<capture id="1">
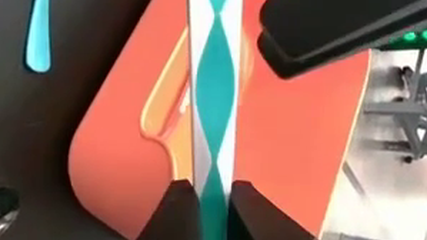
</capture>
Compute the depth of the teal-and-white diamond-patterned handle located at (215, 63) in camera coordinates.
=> 87 millimetres
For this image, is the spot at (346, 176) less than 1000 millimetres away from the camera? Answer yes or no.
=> no
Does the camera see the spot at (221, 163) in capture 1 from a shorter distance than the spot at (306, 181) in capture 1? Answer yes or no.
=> yes
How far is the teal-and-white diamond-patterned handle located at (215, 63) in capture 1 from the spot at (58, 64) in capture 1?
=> 249 millimetres
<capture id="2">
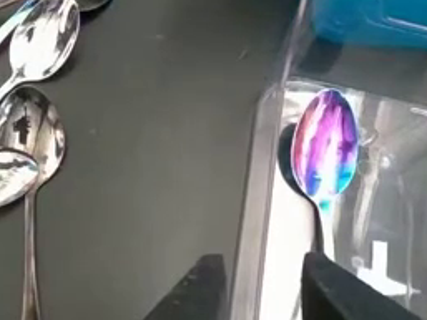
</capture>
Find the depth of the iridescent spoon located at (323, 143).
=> 321 millimetres
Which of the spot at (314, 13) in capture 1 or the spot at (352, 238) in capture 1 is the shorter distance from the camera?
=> the spot at (314, 13) in capture 1
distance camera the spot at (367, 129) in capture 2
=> 357 millimetres
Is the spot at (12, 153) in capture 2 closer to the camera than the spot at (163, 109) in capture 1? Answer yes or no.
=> yes
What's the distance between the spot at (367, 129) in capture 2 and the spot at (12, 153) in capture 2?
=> 221 millimetres
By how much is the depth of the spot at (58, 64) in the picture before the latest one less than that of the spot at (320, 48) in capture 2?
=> 48 millimetres
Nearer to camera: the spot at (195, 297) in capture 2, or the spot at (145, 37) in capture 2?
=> the spot at (195, 297) in capture 2
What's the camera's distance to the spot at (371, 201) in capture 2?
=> 340 millimetres
